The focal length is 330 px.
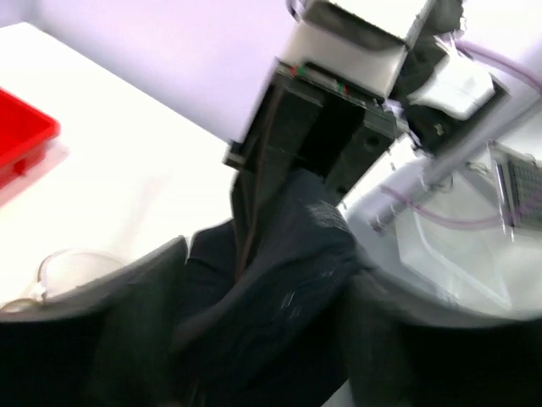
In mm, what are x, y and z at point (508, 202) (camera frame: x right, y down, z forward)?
(408, -6, 559)

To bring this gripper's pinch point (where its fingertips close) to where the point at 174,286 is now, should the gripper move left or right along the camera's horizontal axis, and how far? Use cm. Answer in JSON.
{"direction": "left", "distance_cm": 3.1}

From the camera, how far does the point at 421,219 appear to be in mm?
905

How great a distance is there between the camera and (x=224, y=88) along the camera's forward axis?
80.5cm

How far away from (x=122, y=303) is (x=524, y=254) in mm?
1085

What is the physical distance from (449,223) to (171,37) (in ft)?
2.774

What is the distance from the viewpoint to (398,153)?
1.682ft

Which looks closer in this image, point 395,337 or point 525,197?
point 395,337

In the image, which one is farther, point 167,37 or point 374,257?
point 374,257

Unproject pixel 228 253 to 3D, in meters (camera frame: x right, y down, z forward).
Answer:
(-0.026, 0.030, 0.207)

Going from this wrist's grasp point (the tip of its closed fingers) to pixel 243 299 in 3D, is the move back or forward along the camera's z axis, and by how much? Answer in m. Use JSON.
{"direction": "back", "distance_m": 0.040}

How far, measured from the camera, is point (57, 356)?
0.059m

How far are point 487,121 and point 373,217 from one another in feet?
1.726

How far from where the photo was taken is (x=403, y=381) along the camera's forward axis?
0.213ft

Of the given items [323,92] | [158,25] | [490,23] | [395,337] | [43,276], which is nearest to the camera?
[395,337]

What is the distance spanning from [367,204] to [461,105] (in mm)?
540

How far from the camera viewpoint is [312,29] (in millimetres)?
148

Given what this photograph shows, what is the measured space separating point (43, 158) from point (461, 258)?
1.018 m

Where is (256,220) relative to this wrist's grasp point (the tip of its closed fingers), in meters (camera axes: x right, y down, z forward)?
(-0.001, -0.010, 0.027)

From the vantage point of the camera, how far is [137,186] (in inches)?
24.43

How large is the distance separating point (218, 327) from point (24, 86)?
0.745 metres

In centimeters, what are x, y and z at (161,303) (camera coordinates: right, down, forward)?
(-3.7, 3.4, 11.3)

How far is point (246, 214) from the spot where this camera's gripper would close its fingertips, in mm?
47

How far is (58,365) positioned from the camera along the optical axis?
5.9 centimetres

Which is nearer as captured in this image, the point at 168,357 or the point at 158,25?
the point at 168,357

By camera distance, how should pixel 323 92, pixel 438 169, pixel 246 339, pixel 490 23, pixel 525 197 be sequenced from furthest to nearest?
pixel 438 169, pixel 490 23, pixel 525 197, pixel 323 92, pixel 246 339

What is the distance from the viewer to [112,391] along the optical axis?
0.079 metres
